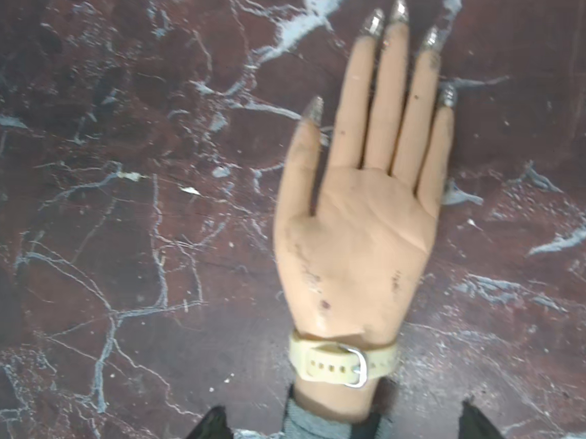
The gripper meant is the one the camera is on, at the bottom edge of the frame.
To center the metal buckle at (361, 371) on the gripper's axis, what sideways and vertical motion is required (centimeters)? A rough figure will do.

right 1 cm, then down 5 cm

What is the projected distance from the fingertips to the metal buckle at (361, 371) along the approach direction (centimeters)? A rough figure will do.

6 cm

